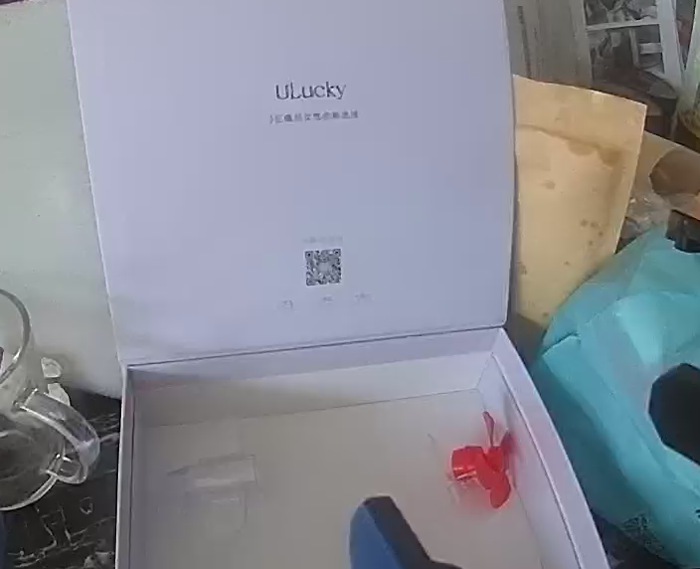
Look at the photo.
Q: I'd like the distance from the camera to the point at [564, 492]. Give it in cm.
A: 29.1 centimetres
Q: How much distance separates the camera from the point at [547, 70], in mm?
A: 488 millimetres
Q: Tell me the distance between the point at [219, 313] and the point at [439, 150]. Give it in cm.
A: 14.5 centimetres
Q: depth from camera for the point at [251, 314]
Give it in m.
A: 0.319 metres
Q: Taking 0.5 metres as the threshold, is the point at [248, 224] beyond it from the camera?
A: no
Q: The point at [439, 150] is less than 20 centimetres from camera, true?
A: no
